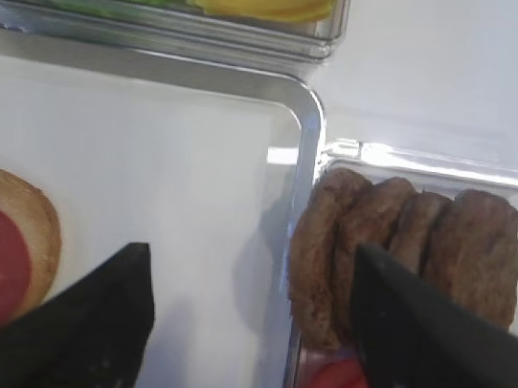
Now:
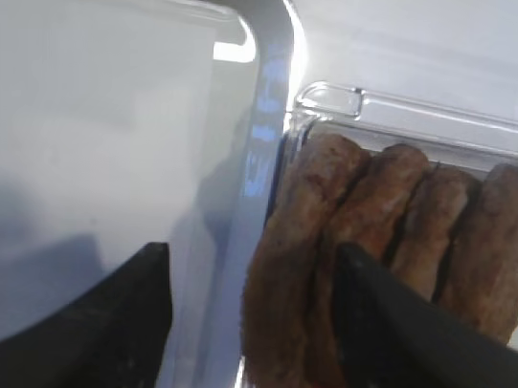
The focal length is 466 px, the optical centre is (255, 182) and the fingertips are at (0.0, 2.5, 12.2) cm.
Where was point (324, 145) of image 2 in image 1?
[336, 171]
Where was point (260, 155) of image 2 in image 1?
[301, 191]
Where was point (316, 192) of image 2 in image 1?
[330, 196]
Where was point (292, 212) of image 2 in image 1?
[315, 208]
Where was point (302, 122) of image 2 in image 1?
[325, 163]
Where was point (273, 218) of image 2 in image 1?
[305, 213]
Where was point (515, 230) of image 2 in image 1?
[473, 226]
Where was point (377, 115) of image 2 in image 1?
[375, 157]
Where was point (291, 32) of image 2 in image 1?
[318, 113]
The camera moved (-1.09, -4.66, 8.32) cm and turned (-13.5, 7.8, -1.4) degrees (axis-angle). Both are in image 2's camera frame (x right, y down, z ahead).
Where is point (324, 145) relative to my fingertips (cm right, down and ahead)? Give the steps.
In image 1: (336, 171)
Lens distortion: small
With the camera's turn undone = (336, 171) rotated by (13.5, -7.8, 1.4) degrees = (275, 61)
Parallax in y = 61 − 145 = -84 px
Pixels from centre = 61 − 182 = -121 px
Depth = (focal length × move down − pixels from centre × move ahead) ÷ parallax = (466 × (-4.66) − (-121) × 8.32) ÷ (-84) = (-2171.56 − (-1006.72)) ÷ (-84) = -1164.84 ÷ (-84) = 13.9 cm
Right of the camera = (x − centre x) × depth ÷ focal length = (324 − 255) × 13.9 ÷ 466 = 2.1 cm
Down from the camera = (y − centre y) × depth ÷ focal length = (145 − 182) × 13.9 ÷ 466 = -1.1 cm
Offset = (right, down, depth) − fingertips = (2.1, -1.1, 13.9) − (0.0, 2.5, 12.2) = (2.1, -3.6, 1.7) cm
Is that point where the fingertips would close? no
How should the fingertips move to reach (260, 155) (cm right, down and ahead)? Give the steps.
In image 1: (301, 191)
Lens distortion: small
With the camera's turn undone = (301, 191) rotated by (13.5, -7.8, 1.4) degrees = (239, 80)
Parallax in y = 80 − 155 = -75 px
Pixels from centre = 80 − 182 = -102 px
Depth = (focal length × move down − pixels from centre × move ahead) ÷ parallax = (466 × (-4.66) − (-102) × 8.32) ÷ (-75) = (-2171.56 − (-848.64)) ÷ (-75) = -1322.92 ÷ (-75) = 17.6 cm
Right of the camera = (x − centre x) × depth ÷ focal length = (260 − 255) × 17.6 ÷ 466 = 0.2 cm
Down from the camera = (y − centre y) × depth ÷ focal length = (155 − 182) × 17.6 ÷ 466 = -1.0 cm
Offset = (right, down, depth) − fingertips = (0.2, -1.0, 17.6) − (0.0, 2.5, 12.2) = (0.2, -3.5, 5.4) cm
Is that point where the fingertips would close? no
